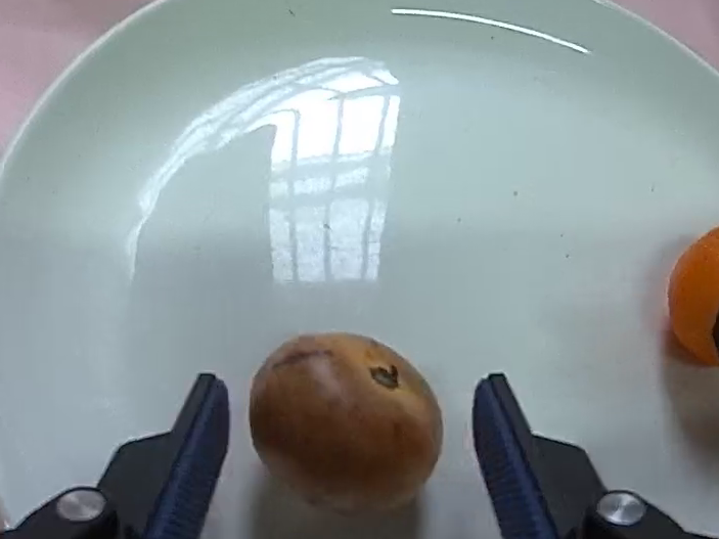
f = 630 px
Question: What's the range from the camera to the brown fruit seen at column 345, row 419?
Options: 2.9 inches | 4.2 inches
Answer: 4.2 inches

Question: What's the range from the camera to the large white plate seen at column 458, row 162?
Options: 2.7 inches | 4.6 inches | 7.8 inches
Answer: 7.8 inches

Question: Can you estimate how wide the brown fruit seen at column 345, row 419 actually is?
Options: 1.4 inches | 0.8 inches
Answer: 1.4 inches

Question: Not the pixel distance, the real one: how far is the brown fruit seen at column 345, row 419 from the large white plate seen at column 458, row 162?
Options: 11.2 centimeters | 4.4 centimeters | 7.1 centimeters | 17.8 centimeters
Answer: 11.2 centimeters

